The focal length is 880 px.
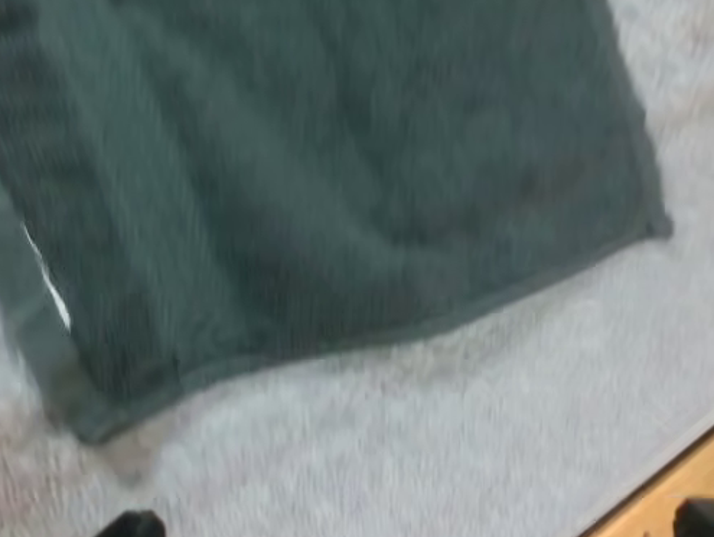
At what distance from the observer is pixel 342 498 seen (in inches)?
12.41

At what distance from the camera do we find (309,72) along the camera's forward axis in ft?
1.091

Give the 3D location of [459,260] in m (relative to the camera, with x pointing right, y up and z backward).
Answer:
(0.041, 0.003, -0.347)

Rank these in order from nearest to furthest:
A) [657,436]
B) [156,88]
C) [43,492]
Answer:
[43,492]
[156,88]
[657,436]

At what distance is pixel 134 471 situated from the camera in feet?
0.948

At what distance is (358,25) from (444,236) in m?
0.087

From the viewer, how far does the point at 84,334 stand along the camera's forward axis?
289 mm

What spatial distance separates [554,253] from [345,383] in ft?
0.356

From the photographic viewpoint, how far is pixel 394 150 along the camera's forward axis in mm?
342

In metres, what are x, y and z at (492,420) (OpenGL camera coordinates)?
(0.054, -0.060, -0.344)

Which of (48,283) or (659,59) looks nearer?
(48,283)

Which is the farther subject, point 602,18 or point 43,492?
point 602,18

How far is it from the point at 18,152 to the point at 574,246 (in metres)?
0.218

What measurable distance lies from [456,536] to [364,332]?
86 mm

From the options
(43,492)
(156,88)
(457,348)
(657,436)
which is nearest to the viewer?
(43,492)

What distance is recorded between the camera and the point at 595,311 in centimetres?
37.0

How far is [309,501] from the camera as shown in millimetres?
310

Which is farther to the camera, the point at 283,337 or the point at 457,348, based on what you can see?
the point at 457,348

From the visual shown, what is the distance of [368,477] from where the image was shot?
12.61 inches

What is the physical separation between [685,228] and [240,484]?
23.0cm

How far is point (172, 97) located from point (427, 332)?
127 millimetres

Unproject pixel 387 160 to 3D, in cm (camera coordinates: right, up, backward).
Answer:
(1.2, 4.1, -34.0)

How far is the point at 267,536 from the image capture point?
0.993 feet
